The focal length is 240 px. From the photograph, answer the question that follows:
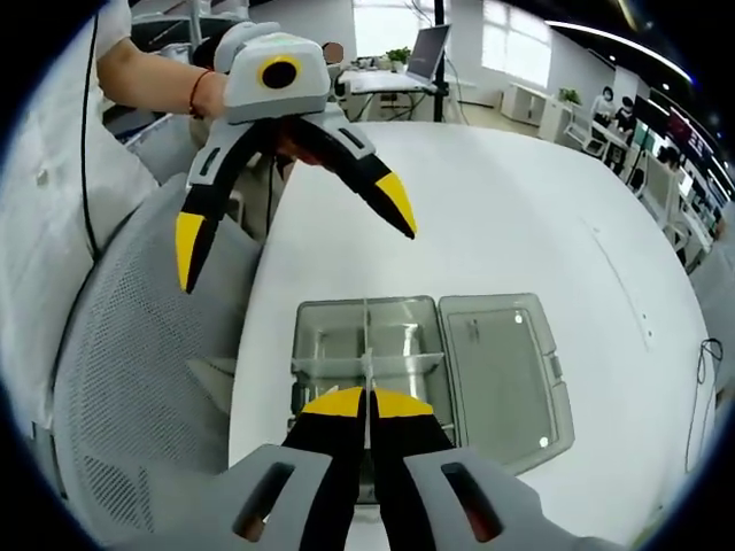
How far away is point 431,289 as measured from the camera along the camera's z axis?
0.853 ft

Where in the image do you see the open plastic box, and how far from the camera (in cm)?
[496, 367], 18.0 cm

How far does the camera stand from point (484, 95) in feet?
10.814

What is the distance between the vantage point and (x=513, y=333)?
197 millimetres

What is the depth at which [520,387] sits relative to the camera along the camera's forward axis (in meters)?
0.169

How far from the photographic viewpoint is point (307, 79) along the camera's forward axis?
120mm

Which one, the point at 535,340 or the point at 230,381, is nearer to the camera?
the point at 535,340

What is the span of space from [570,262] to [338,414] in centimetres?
37.8

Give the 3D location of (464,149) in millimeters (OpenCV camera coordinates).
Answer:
(226, -309, 482)

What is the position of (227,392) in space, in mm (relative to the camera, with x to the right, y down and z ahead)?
(-153, 122, 212)

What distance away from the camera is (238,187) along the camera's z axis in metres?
0.763

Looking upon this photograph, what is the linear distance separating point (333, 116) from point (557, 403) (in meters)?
0.316

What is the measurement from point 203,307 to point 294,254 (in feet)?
0.438

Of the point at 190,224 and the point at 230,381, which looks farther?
the point at 230,381

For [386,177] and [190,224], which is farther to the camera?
[386,177]

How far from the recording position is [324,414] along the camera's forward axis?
0.258 ft

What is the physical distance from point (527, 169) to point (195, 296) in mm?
668

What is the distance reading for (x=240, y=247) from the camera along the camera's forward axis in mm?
283

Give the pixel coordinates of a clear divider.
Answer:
(365, 357)
